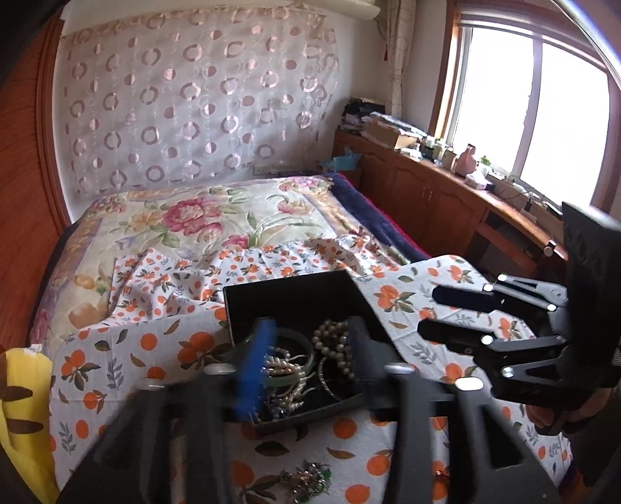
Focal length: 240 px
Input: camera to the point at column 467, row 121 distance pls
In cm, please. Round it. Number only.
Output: 133
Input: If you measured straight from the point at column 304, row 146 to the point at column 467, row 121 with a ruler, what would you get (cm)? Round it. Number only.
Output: 142
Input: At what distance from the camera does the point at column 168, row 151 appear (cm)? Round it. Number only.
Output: 144
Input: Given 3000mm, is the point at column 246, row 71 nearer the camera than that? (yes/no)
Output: yes
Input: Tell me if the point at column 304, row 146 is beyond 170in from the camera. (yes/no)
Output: no
